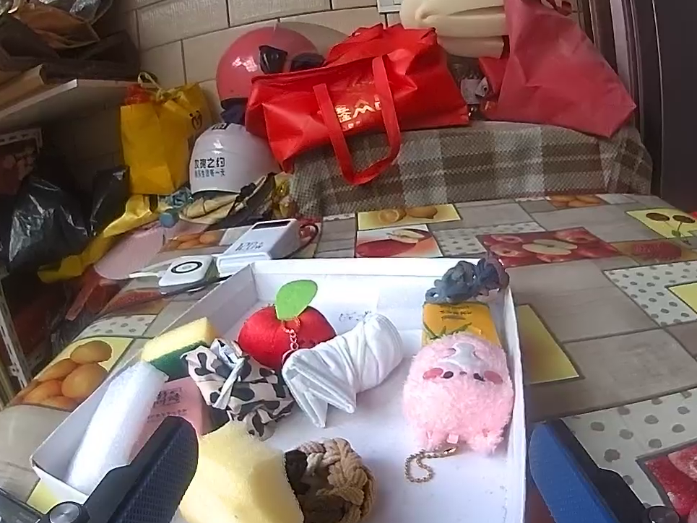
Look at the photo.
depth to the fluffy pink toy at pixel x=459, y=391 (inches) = 8.7
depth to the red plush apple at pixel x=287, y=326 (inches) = 11.3
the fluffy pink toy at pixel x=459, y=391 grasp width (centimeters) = 5.9
